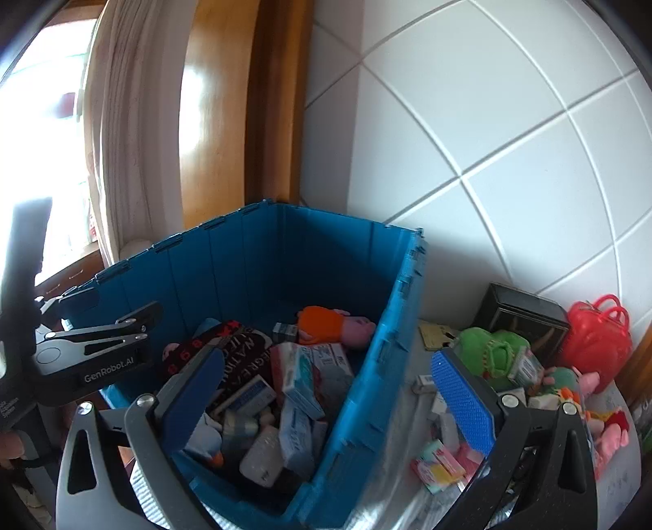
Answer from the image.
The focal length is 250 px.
the green plush at [489, 347] depth: 46.7 centimetres
the tiled wall at [489, 143] distance from pixel [181, 331]: 83.4 centimetres
point-to-point distance pixel [315, 195]–pixel [431, 352]: 56.1 centimetres
which nearer pixel [382, 164] or pixel [205, 240]: pixel [205, 240]
